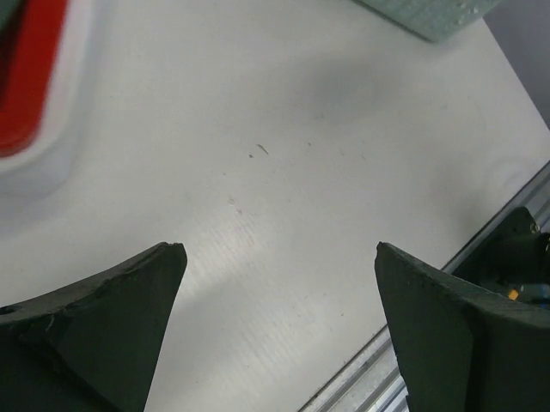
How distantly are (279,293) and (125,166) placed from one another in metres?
0.18

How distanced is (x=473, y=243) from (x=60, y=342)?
481mm

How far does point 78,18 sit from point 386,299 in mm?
195

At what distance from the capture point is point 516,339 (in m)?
0.06

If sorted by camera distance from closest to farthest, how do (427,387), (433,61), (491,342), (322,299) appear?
(491,342)
(427,387)
(322,299)
(433,61)

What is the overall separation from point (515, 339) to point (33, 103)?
18.1cm

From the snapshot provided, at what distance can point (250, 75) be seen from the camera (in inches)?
14.38

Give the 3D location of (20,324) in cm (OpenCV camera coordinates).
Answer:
(-4.6, 2.1, 6.0)

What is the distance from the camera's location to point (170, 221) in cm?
30.3

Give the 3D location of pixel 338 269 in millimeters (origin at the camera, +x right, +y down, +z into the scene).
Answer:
(67, 63, 357)

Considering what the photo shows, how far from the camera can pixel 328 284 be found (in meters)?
0.35

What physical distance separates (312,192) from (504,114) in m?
0.38

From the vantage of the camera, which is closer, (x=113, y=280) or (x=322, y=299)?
(x=113, y=280)

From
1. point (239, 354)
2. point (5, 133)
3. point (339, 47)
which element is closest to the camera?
point (5, 133)

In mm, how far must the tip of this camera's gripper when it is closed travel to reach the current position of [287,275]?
192

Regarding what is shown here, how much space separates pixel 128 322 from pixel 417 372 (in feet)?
0.29

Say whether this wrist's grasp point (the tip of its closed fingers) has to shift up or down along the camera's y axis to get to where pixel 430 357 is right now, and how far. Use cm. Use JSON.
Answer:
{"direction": "down", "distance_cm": 2.4}

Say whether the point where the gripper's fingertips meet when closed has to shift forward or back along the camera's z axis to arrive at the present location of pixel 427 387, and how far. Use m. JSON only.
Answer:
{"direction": "back", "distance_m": 0.052}

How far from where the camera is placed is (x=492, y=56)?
544mm

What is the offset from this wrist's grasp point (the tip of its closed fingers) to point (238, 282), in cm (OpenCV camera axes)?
(-3.4, 5.1, 16.5)

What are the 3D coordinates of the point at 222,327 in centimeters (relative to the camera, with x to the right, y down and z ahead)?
(-4.8, 10.6, 30.1)

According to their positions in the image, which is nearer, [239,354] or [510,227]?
[239,354]

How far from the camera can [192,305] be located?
0.30m

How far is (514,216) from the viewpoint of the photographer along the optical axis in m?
0.48

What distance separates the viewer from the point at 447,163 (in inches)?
17.79

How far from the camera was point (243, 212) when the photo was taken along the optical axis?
331mm

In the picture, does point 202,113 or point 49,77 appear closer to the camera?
point 49,77
